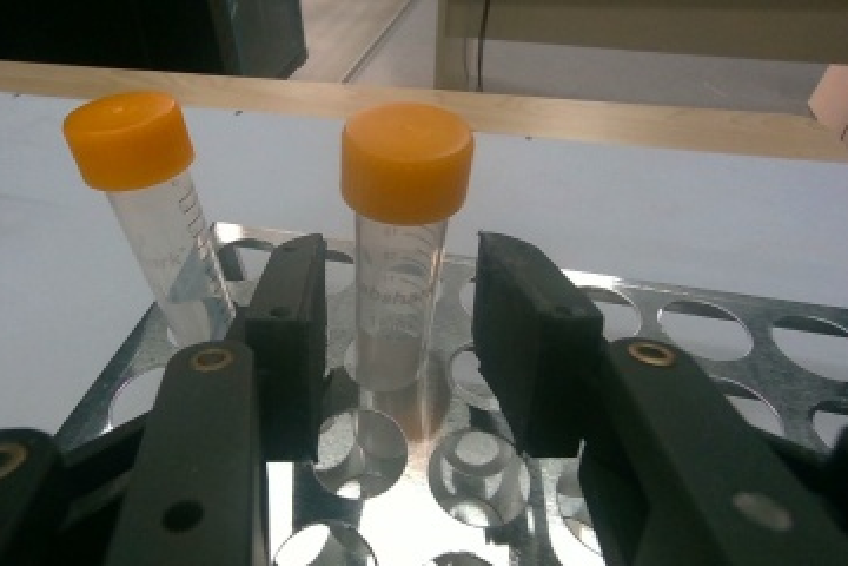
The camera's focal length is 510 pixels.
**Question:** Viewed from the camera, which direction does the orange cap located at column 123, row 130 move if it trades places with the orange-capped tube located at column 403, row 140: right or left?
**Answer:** Right.

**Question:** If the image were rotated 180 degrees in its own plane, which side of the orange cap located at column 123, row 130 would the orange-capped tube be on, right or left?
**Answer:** Left.

